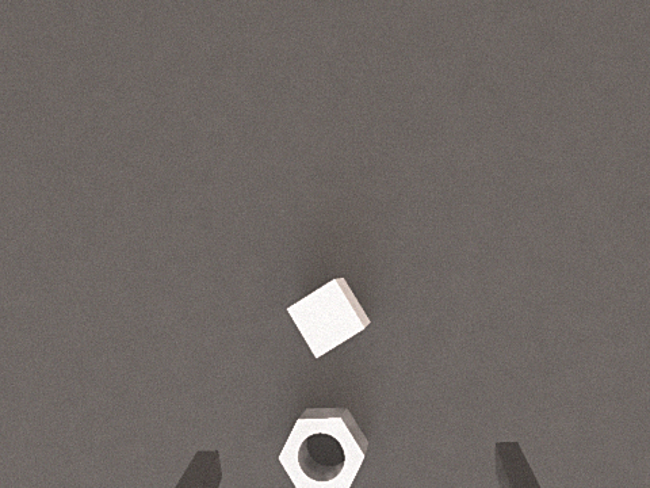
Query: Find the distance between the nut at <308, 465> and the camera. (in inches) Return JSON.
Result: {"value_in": 10.8}
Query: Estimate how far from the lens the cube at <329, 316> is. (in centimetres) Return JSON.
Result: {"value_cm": 25.7}
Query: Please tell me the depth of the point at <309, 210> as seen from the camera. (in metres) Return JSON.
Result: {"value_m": 0.290}
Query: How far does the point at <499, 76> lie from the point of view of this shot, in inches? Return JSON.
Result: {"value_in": 10.8}
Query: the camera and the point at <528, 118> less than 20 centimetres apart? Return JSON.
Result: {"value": false}
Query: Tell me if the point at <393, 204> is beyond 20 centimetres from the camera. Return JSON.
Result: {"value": true}
